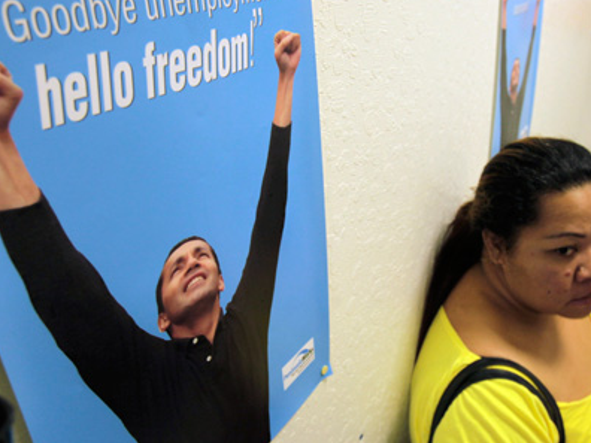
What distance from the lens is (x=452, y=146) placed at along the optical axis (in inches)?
42.7

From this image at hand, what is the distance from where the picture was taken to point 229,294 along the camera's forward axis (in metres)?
0.56

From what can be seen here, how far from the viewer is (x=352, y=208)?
75cm

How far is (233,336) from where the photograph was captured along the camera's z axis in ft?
1.90

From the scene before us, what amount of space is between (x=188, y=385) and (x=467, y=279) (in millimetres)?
743

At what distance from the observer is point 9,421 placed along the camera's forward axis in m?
0.30

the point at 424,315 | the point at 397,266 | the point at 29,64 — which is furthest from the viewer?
the point at 424,315

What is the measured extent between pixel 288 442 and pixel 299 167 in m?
0.39

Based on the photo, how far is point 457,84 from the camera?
1.03m

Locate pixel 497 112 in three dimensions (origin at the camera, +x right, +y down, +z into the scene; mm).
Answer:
(522, -282, 1298)

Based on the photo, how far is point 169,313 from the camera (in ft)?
1.64

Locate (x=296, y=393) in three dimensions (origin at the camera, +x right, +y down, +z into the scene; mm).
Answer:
(2, 233, 714)

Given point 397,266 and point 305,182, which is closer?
point 305,182

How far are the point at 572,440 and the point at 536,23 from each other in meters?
1.13

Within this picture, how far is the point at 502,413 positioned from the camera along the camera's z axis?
0.86 metres

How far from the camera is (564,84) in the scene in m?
2.15

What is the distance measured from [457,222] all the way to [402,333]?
28cm

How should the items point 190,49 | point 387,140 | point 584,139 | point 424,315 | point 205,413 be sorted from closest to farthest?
point 190,49 → point 205,413 → point 387,140 → point 424,315 → point 584,139

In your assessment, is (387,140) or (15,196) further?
(387,140)

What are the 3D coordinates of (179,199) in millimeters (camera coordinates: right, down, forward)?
(-101, -20, 477)

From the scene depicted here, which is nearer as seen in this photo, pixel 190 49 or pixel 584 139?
pixel 190 49

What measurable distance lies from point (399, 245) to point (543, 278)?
0.29m

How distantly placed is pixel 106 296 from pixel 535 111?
5.54ft
